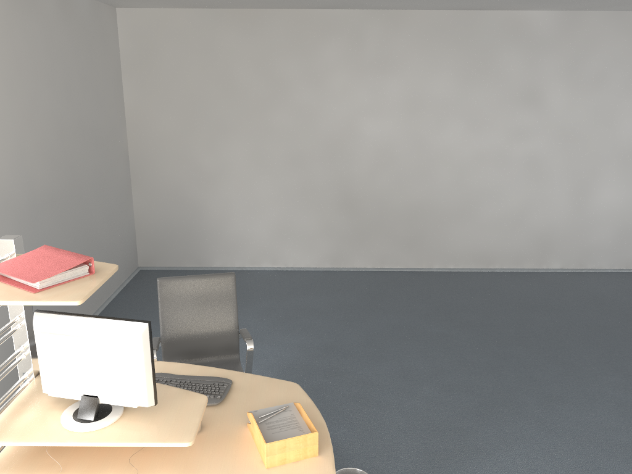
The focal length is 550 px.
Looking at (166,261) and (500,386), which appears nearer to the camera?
(500,386)

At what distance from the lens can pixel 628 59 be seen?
6.09 m

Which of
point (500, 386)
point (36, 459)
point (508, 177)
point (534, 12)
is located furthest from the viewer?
point (508, 177)

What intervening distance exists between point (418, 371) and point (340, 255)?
2.53m

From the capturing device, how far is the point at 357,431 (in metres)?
3.63

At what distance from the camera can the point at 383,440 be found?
3538mm

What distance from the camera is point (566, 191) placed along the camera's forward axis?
21.3 ft

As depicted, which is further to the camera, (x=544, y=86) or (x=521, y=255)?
(x=521, y=255)

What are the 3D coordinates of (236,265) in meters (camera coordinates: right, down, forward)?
(-0.98, 0.35, 6.74)

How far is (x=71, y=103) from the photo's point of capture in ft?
15.9

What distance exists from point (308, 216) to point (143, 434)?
4.57 m

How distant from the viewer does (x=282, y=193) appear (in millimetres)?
6491

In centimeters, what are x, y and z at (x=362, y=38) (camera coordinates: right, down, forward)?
(51, -218, 602)

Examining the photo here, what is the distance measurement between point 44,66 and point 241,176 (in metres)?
2.53

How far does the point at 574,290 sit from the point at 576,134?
1795mm

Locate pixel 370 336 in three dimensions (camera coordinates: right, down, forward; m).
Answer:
(0.49, 0.90, 5.00)

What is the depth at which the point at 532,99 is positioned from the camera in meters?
6.20

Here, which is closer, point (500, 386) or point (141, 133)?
point (500, 386)

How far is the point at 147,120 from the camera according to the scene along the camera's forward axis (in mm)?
6261

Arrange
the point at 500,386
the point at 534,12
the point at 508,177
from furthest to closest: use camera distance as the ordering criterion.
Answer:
the point at 508,177 → the point at 534,12 → the point at 500,386

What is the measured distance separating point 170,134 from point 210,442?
15.1ft

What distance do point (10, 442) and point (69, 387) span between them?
281 millimetres

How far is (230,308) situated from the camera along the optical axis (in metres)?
3.48
